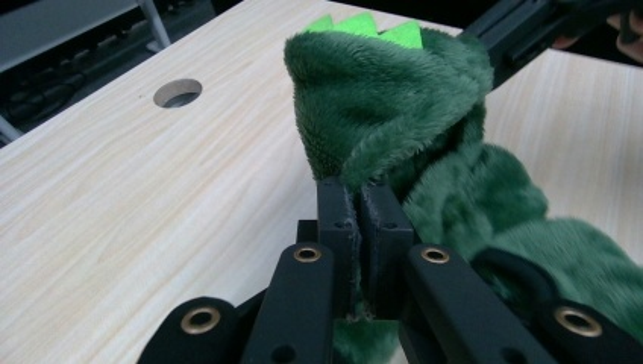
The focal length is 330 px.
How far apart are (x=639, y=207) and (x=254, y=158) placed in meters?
0.285

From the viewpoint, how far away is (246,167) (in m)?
0.269

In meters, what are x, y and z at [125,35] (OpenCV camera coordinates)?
(-1.094, -0.816, 1.817)

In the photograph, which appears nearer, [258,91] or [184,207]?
[184,207]

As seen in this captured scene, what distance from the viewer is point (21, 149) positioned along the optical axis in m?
0.298

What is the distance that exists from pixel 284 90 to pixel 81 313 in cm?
24.3

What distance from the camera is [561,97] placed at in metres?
0.304

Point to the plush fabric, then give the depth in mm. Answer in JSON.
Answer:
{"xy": [395, 106], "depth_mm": 95}

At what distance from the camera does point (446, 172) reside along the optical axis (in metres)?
0.124

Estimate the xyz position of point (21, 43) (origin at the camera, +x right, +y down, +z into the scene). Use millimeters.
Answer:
(-1114, -517, 1218)

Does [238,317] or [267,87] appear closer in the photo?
[238,317]

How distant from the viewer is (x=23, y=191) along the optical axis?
26.6 centimetres

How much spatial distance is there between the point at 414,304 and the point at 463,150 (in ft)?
0.253

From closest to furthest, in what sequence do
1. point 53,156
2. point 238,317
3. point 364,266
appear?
point 238,317, point 364,266, point 53,156

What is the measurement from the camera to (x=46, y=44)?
4.203ft

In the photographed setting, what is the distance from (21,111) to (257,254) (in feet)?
5.842

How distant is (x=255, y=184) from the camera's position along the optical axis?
0.258 meters

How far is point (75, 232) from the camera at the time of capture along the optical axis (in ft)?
0.782
